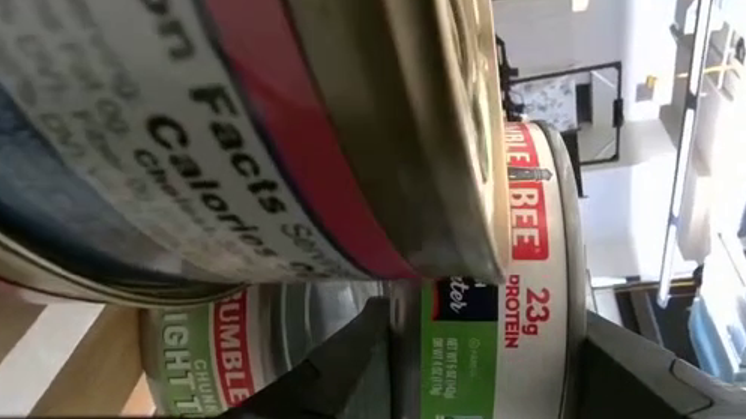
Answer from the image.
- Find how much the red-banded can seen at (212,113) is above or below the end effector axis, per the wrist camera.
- Up: 5.1 cm
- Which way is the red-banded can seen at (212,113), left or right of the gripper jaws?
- Left
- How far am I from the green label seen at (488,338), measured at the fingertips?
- 2.7 cm
